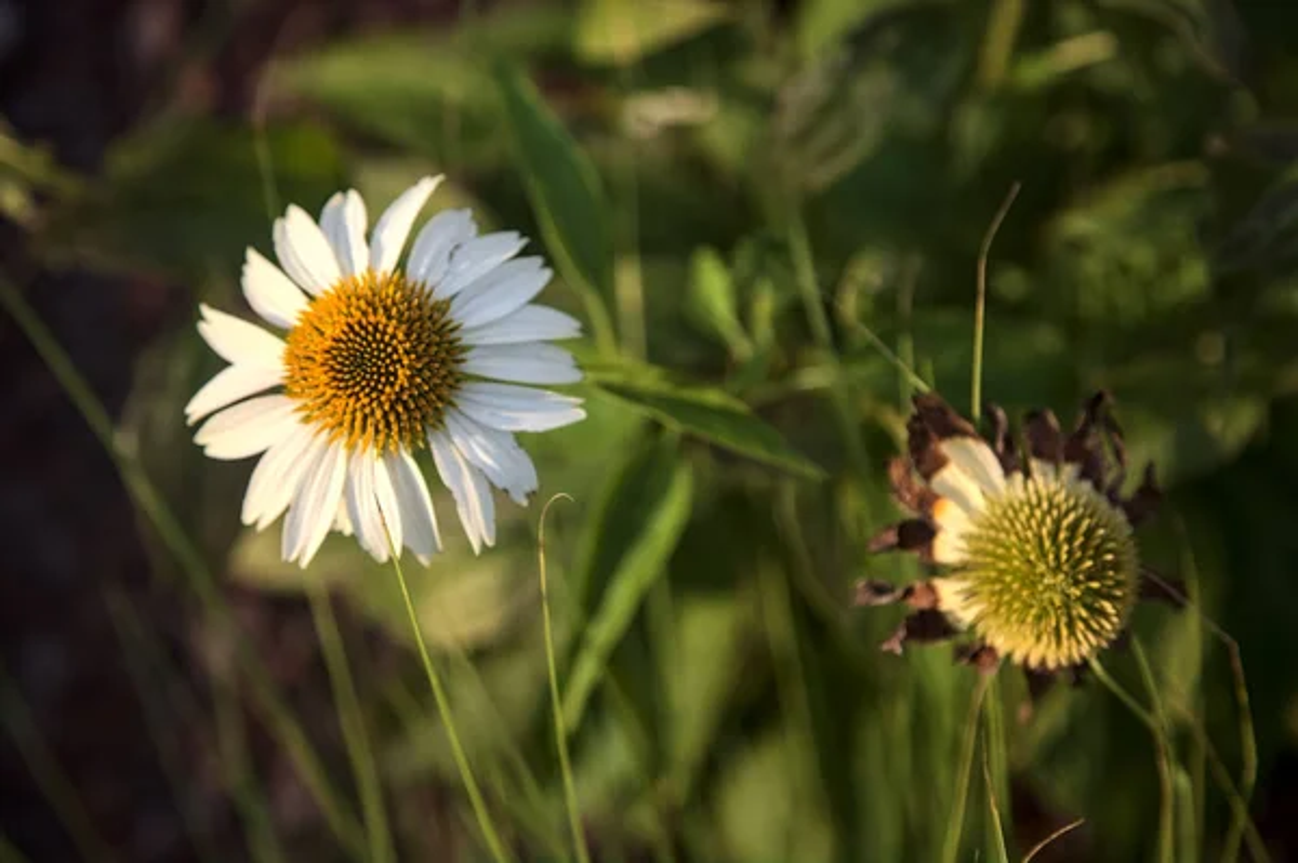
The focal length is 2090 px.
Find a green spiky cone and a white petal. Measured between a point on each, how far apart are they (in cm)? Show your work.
Green spiky cone: at (1050, 574), depth ≈ 35.6 cm
White petal: at (518, 407), depth ≈ 35.5 cm
Offset across the image ≈ 9.5 cm
Depth offset = 35.6 − 35.5 = 0.1 cm
Straight-line distance = √(offset across the image² + depth offset²) = √(9.5² + 0.1²) = 9.5 cm
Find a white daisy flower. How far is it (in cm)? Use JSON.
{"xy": [383, 377], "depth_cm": 36.7}
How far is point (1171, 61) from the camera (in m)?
0.474
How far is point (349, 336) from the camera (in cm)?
36.9
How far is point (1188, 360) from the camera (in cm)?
45.3
